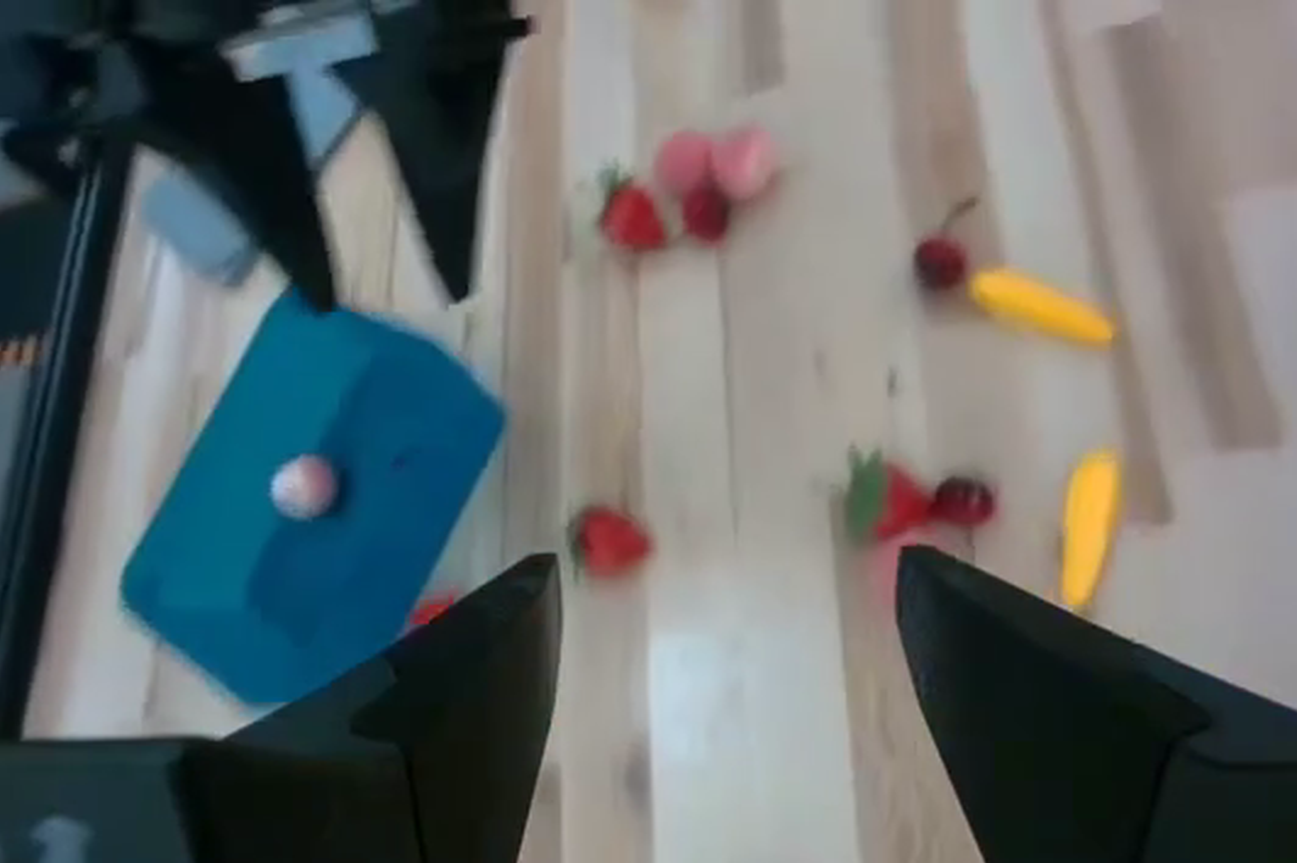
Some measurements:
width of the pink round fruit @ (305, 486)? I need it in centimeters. 3.4 centimeters
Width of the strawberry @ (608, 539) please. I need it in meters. 0.037 meters
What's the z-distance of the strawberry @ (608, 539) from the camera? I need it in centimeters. 36.0 centimeters
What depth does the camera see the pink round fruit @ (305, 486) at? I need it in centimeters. 42.2 centimeters
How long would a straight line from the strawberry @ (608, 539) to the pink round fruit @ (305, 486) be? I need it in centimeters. 17.8 centimeters
